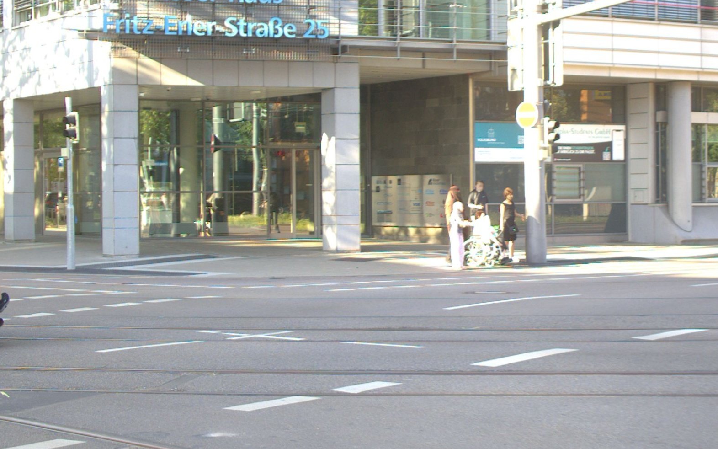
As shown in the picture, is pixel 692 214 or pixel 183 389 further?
pixel 692 214

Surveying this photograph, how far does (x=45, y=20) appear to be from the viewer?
39977mm

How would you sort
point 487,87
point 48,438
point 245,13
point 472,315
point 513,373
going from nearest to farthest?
1. point 48,438
2. point 513,373
3. point 472,315
4. point 245,13
5. point 487,87

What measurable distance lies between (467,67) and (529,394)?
28.2m

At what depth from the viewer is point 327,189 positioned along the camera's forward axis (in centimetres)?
4295

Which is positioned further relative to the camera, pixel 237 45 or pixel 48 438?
pixel 237 45

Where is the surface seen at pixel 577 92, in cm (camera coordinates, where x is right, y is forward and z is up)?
(574, 4113, 344)

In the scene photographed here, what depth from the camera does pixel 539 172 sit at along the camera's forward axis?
4046 cm

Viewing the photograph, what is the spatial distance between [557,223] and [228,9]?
11004 millimetres

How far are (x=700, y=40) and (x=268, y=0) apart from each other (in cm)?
1210

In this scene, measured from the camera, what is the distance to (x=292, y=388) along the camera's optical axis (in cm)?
1148

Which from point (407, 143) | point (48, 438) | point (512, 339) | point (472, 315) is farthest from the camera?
point (407, 143)

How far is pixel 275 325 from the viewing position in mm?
16979

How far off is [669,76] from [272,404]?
3088 centimetres

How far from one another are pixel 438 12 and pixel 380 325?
72.7ft

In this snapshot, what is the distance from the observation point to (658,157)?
4157 centimetres

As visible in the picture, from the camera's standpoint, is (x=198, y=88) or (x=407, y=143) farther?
(x=407, y=143)

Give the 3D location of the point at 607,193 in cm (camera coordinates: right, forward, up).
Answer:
(660, 4155, 81)

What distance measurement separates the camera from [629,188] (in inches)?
1644

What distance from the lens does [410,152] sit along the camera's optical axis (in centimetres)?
4247

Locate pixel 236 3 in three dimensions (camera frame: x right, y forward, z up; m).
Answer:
(-2.82, 36.08, 5.06)

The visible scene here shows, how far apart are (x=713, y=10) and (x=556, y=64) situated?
7496mm

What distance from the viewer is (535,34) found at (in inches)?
1430
